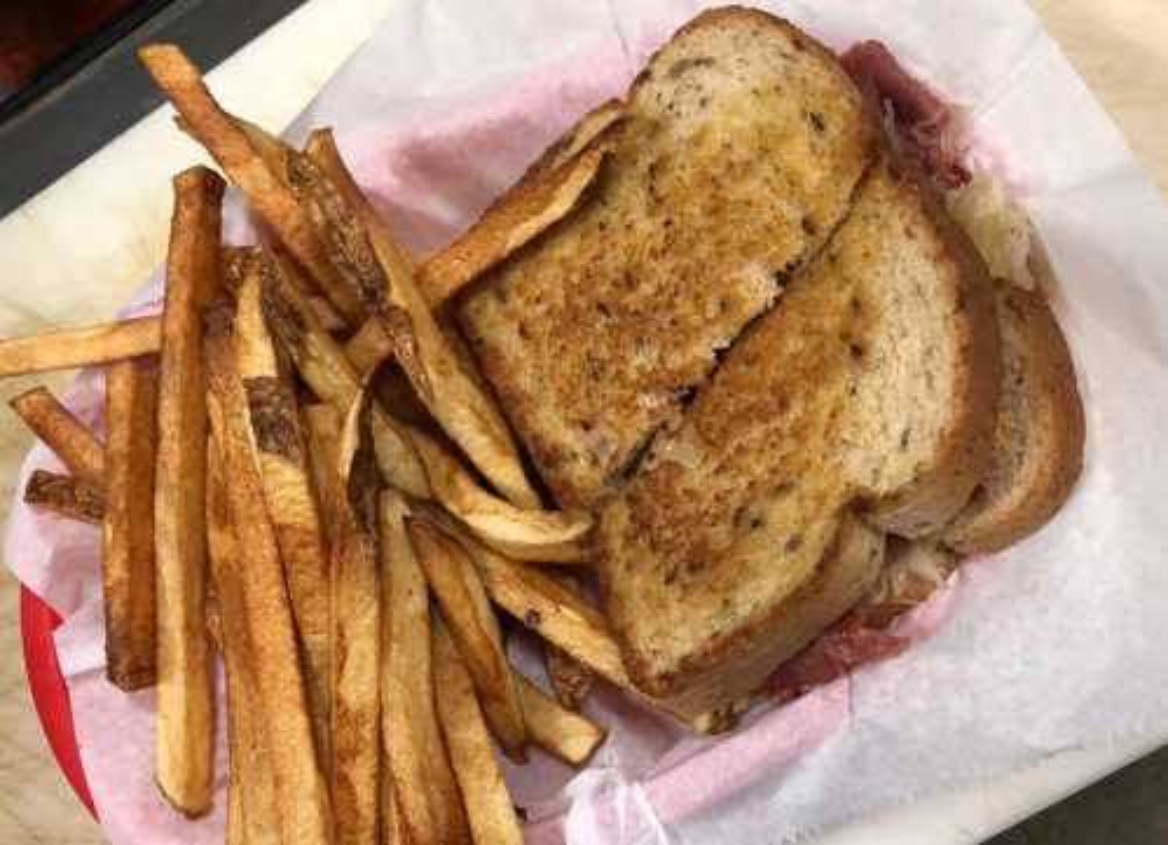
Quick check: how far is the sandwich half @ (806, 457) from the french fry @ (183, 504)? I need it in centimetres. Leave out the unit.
12.7
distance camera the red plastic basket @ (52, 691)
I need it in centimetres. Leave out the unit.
47.2
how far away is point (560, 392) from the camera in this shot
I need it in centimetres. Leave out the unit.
45.4
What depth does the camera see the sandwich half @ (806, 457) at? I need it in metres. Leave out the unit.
0.419
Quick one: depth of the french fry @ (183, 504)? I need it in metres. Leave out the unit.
0.428
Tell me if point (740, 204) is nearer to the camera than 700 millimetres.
yes
